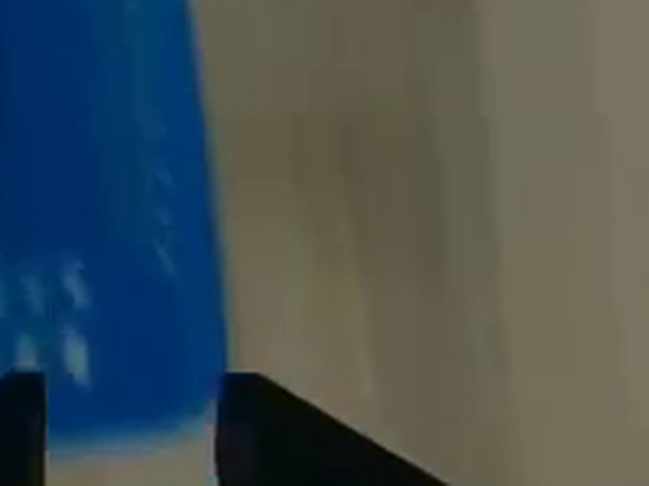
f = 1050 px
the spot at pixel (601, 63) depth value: 20.0cm.
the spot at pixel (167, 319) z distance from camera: 14.8cm.
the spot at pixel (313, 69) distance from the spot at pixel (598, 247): 6.1cm.
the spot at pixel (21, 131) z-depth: 18.0cm.
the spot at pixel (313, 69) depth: 19.0cm.
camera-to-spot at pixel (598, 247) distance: 20.7cm.
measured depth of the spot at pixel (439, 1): 19.2cm.
